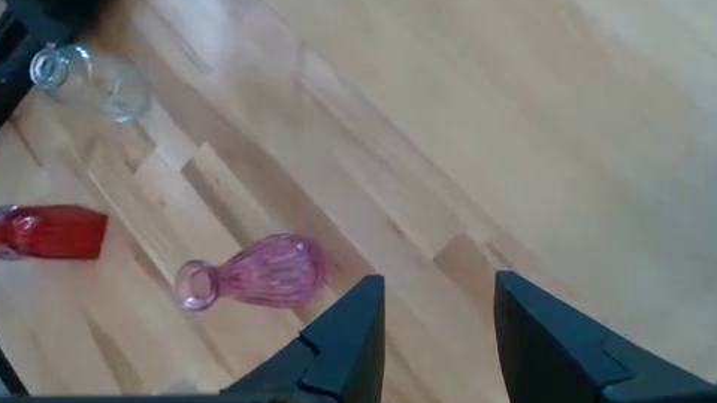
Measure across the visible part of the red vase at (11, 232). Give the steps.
Actual size: about 5.2 cm
Edge pixels: (11, 206), (11, 258)
Apparent size = 258 - 206 = 52 px
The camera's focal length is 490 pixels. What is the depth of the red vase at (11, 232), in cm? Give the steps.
Depth = focal length * actual size / apparent size = 490 * 5.2 / 52 = 49.0 cm
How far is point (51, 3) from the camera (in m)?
0.508
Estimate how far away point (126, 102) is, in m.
0.500
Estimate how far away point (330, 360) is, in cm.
6.6
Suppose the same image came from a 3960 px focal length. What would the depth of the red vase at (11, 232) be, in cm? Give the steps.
Depth = focal length * actual size / apparent size = 3960 * 5.2 / 52 = 396.0 cm
